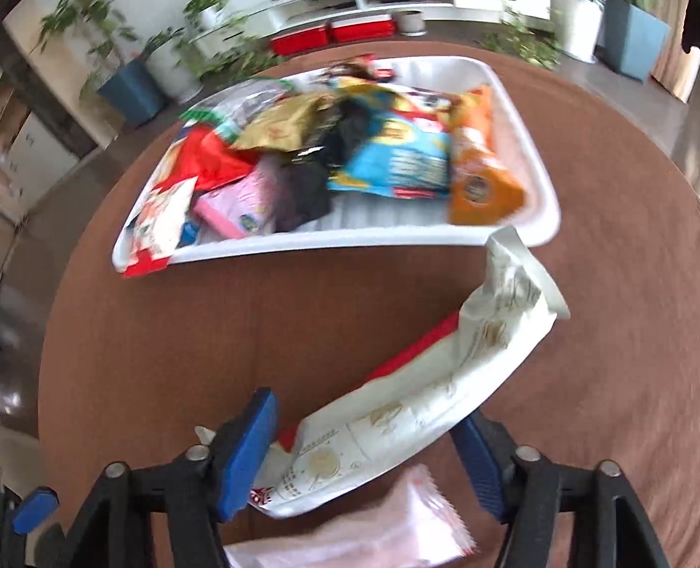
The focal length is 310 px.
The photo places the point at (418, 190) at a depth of 15.2 centimeters.
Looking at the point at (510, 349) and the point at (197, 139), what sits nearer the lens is the point at (510, 349).
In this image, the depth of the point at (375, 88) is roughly 14.4 centimeters.
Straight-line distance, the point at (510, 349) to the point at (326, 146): 13.0 centimeters.
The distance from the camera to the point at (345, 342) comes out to 13.7 centimeters.
